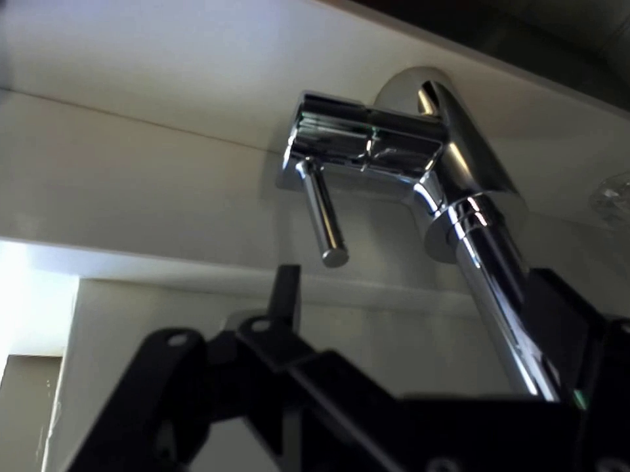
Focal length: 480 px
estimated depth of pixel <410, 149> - 233mm
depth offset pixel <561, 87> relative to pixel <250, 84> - 51mm
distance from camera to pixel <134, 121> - 279mm
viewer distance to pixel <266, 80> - 275mm
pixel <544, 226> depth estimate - 407mm
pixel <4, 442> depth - 242mm
